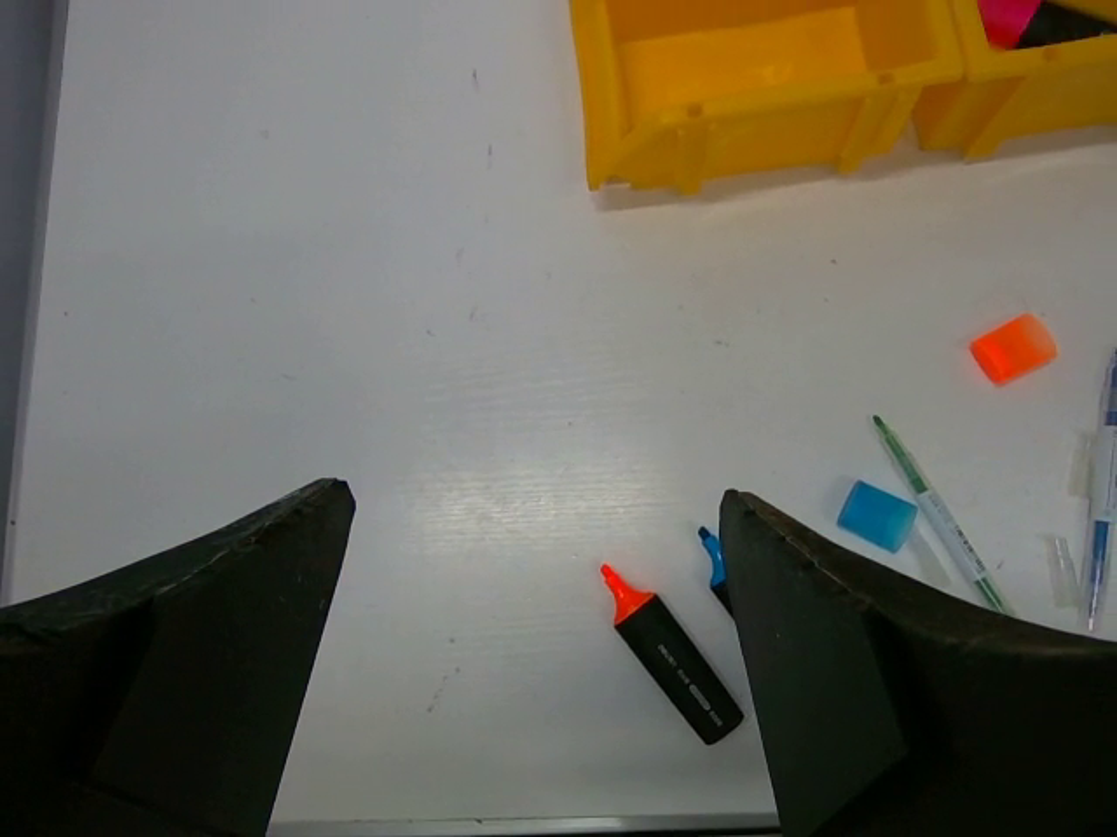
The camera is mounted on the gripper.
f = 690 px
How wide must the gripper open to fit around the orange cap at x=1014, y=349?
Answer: 3.6 cm, roughly.
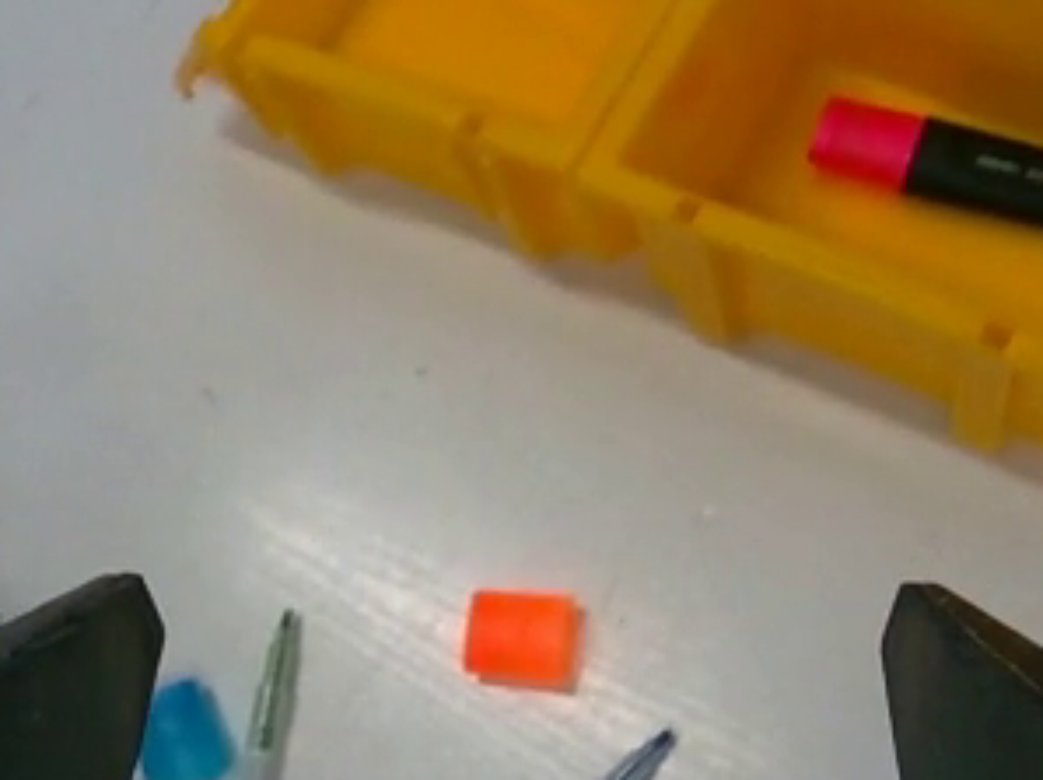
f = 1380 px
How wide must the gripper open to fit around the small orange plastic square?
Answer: 3.4 cm, roughly.
